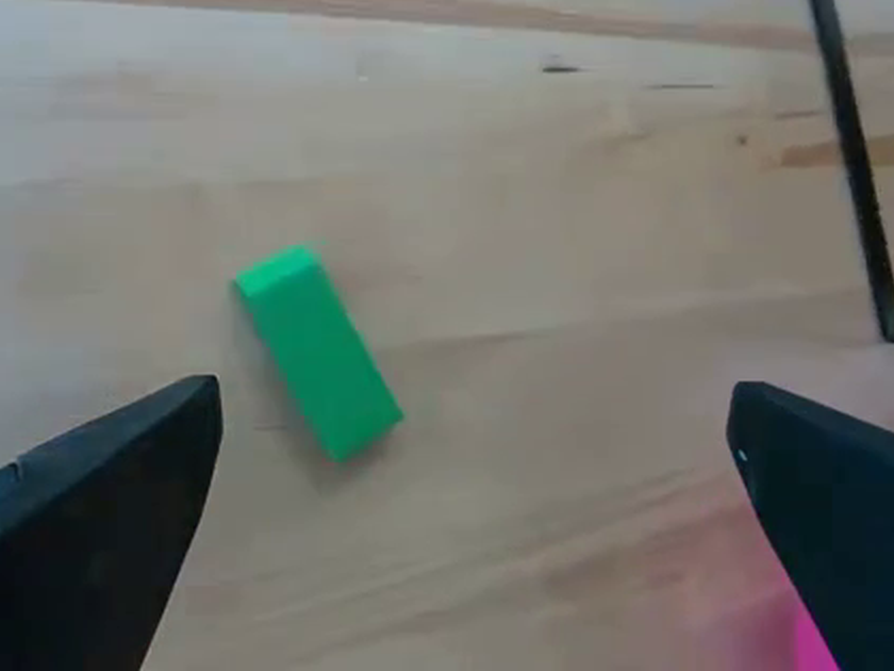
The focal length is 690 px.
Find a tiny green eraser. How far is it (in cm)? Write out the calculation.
Pixel: (341, 393)
Edge pixels: (268, 258), (367, 441)
Size in the image = √((367 − 268)² + (441 − 258)²) = 208 px
True size ≈ 4.9 cm
Depth = focal length × true size / size in the image = 690 × 4.9 / 208 = 16.3 cm
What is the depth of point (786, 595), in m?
0.21
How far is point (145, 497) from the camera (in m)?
0.08
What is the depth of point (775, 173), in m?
0.23
